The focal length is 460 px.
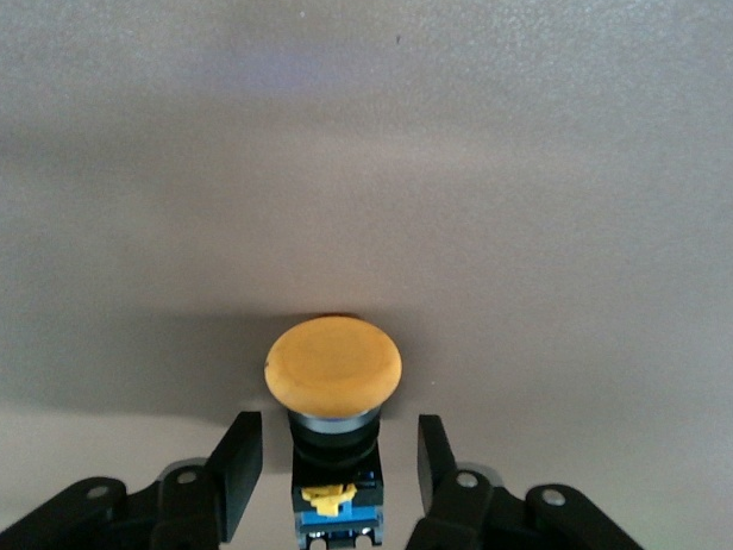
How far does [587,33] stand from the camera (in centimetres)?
10.9

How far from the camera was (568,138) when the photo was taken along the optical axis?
122 millimetres

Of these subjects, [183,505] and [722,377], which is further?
[722,377]

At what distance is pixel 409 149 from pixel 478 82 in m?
0.023

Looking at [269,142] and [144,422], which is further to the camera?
[144,422]

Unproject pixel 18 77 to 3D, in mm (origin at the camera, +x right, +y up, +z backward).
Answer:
(-78, 44, -103)

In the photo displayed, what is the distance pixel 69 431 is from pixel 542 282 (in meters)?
0.171

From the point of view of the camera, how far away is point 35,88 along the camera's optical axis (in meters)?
0.105

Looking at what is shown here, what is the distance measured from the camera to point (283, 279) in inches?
5.41

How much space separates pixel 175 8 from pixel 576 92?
9.6 centimetres

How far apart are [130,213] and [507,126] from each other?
0.102 metres

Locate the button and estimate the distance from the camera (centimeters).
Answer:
(333, 366), 12.6 centimeters

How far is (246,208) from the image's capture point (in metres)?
0.125

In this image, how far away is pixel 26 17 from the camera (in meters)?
0.098

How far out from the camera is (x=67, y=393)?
0.153 meters

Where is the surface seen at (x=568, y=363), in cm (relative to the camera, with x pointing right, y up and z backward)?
(7.3, -3.2, -16.6)

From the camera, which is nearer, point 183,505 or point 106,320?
point 183,505

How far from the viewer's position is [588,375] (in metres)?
0.170
